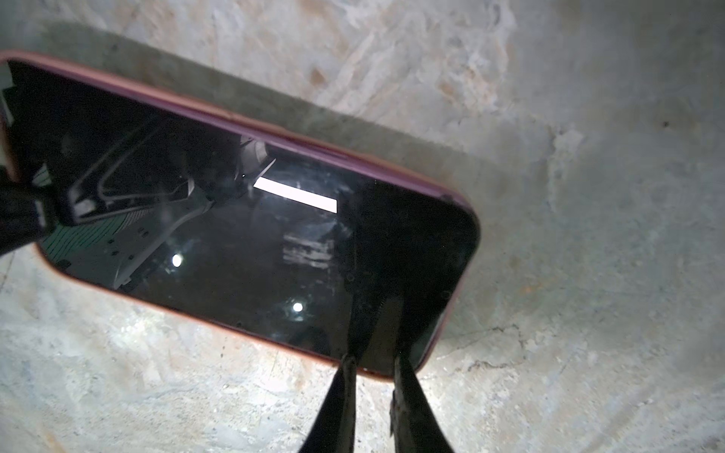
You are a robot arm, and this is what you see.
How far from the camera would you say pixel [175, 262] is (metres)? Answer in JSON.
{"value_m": 0.091}

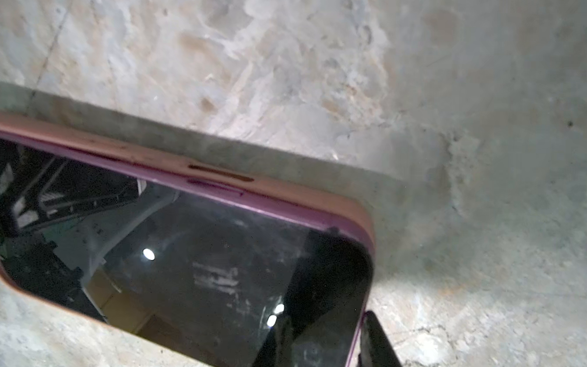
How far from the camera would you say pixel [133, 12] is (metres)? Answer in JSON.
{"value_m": 0.090}

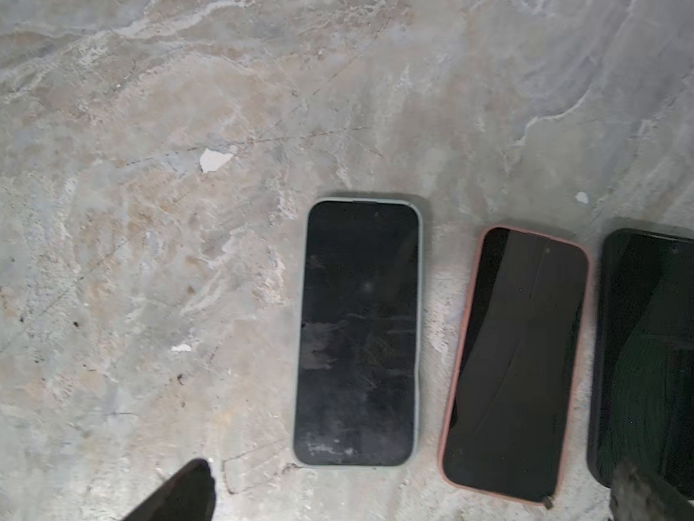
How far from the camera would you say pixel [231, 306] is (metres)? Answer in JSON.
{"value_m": 0.263}

